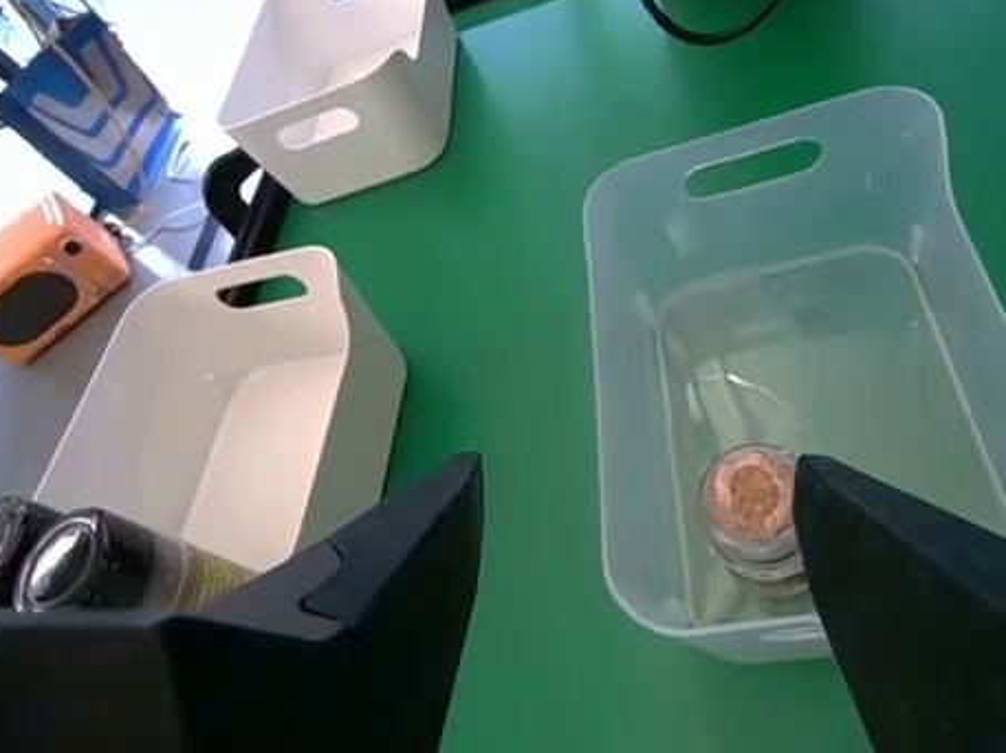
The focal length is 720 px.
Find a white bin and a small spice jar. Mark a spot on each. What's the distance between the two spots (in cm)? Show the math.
White bin: pixel (227, 437), depth ≈ 41.9 cm
Small spice jar: pixel (747, 487), depth ≈ 23.3 cm
Gap across the image ≈ 25.6 cm
Depth gap = 41.9 - 23.3 = 18.6 cm
Straight-line distance = √(gap across the image² + depth gap²) = √(25.6² + 18.6²) = 31.6 cm
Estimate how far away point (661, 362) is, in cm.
34.0
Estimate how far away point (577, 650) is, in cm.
28.6
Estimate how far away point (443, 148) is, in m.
0.501
